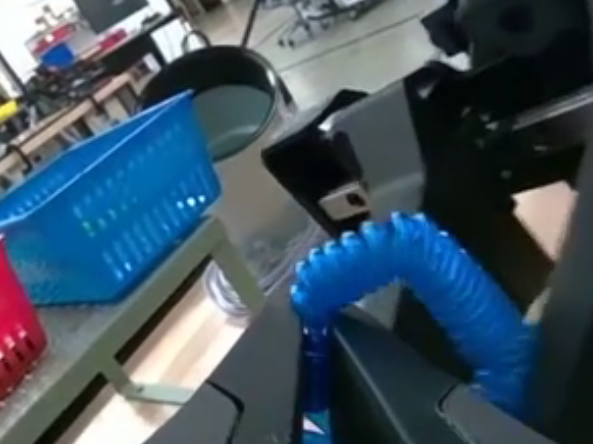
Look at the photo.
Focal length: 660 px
The point at (164, 361) is at a depth of 54.2 cm.
Measured from the camera, the farther of the point at (400, 442) and the point at (151, 306) is the point at (151, 306).
Comparing the point at (510, 43) with the point at (182, 62), the nearer to the camera is the point at (510, 43).
The point at (375, 159) is at a depth of 14.5 cm.
